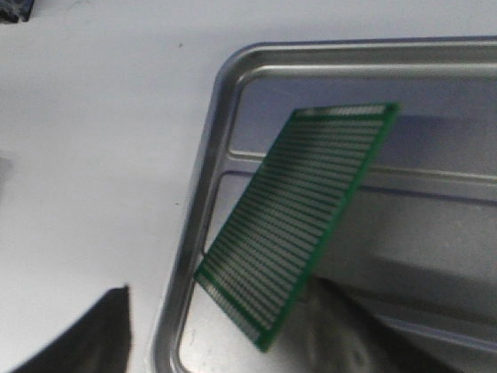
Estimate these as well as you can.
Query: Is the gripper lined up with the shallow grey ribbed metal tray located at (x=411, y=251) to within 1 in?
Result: no
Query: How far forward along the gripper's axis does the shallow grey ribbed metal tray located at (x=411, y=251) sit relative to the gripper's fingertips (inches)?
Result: Around 1.5 in to go.
